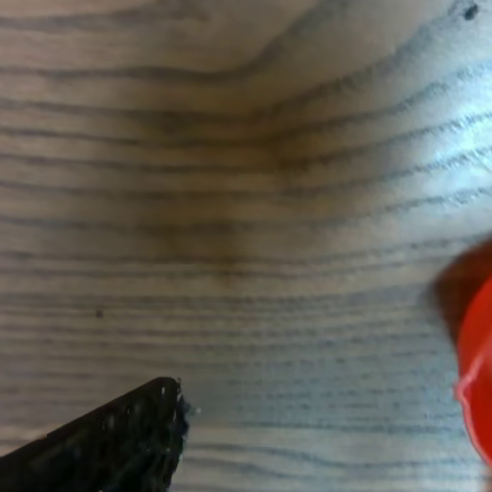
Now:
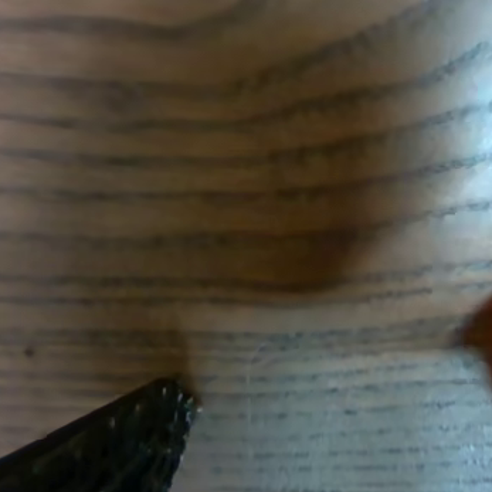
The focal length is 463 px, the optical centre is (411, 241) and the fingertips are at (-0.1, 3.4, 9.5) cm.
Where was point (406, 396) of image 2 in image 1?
[384, 347]
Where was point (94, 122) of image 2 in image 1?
[154, 141]
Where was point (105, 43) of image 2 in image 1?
[164, 85]
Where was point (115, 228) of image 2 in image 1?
[166, 219]
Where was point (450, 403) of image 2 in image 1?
[418, 352]
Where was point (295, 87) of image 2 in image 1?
[300, 115]
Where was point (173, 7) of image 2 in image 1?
[213, 60]
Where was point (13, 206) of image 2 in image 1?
[93, 203]
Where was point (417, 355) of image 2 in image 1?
[392, 314]
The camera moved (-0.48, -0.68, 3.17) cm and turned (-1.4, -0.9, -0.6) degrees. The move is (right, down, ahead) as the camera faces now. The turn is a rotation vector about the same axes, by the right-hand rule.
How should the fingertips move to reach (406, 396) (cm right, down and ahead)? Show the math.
In image 1: (384, 347)
Lens distortion: small
Corrected for the turn = (384, 347) rotated by (1.4, 0.9, 0.6) degrees = (390, 335)
Shift in y = 335 - 396 = -61 px
Pixels from centre = 335 - 241 = 94 px
Depth = (focal length * move down - pixels from centre * move ahead) / shift = (463 * (-0.68) - 94 * 3.17) / (-61) = (-314.84 - 297.98) / (-61) = -612.82 / (-61) = 10.0 cm
Right of the camera = (x - centre x) * depth / focal length = (406 - 411) * 10.0 / 463 = -0.1 cm
Down from the camera = (y - centre y) * depth / focal length = (396 - 241) * 10.0 / 463 = 3.3 cm
From the fingertips = (right, down, depth) - fingertips = (-0.1, 3.3, 10.0) - (-0.1, 3.4, 9.5) = (0.0, -0.1, 0.5) cm
Would closing now pinch that exact spot? yes
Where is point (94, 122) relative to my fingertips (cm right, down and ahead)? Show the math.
In image 1: (154, 141)
Lens distortion: small
Corrected for the turn = (154, 141) rotated by (1.4, 0.9, 0.6) degrees = (163, 127)
Shift in x = 163 - 94 = 69 px
Pixels from centre = 163 - 411 = -248 px
Depth = (focal length * move right - pixels from centre * move ahead) / shift = (463 * (-0.48) - (-248) * 3.17) / 69 = (-222.24 - (-786.16)) / 69 = 563.92 / 69 = 8.2 cm
Right of the camera = (x - centre x) * depth / focal length = (94 - 411) * 8.2 / 463 = -5.6 cm
Down from the camera = (y - centre y) * depth / focal length = (122 - 241) * 8.2 / 463 = -2.1 cm
From the fingertips = (right, down, depth) - fingertips = (-5.6, -2.1, 8.2) - (-0.1, 3.4, 9.5) = (-5.5, -5.5, -1.3) cm
Would closing now pinch that exact spot? no
